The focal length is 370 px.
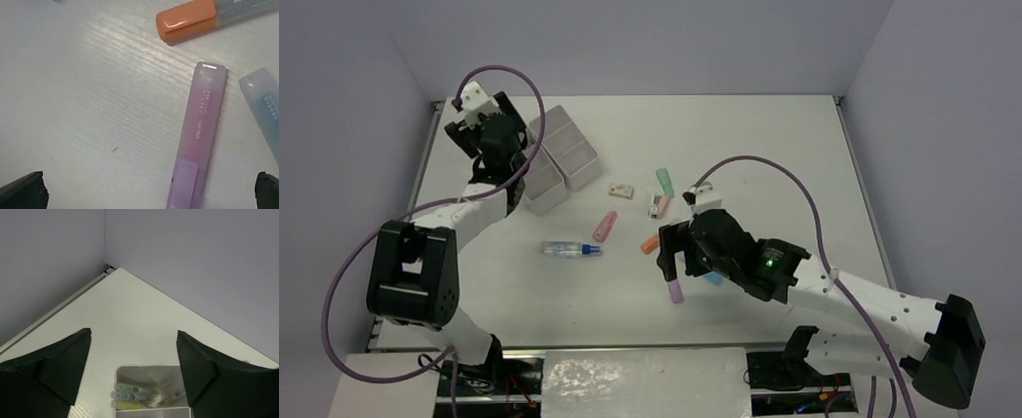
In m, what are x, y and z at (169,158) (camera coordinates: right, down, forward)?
(0.023, 0.042, 0.282)

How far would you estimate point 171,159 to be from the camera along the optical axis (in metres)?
0.282

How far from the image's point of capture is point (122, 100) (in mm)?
296

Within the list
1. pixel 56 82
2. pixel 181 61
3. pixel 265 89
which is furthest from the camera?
pixel 56 82

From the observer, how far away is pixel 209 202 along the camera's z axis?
0.886 feet

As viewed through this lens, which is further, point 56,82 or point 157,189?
point 56,82

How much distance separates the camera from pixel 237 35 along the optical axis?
271 millimetres

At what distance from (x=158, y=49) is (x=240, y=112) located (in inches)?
3.11

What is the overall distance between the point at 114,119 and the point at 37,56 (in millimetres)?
88

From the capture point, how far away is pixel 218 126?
27.1cm

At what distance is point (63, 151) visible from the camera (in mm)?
310

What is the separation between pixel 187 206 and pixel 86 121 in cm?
10.8

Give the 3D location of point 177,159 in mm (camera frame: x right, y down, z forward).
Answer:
(29, 41, 270)

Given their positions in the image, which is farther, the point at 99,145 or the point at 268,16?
the point at 99,145

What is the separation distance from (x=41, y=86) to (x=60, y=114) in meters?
0.030

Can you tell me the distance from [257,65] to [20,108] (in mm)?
202

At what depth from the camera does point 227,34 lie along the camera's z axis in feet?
0.896

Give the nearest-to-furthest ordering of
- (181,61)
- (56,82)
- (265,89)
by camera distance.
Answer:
(265,89), (181,61), (56,82)

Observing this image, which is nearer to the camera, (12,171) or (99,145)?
(99,145)

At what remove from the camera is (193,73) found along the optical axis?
0.280 m

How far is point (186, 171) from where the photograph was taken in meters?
0.263

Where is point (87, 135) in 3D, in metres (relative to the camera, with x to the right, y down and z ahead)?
(-0.043, 0.025, 0.305)

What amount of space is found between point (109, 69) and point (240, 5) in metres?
0.112
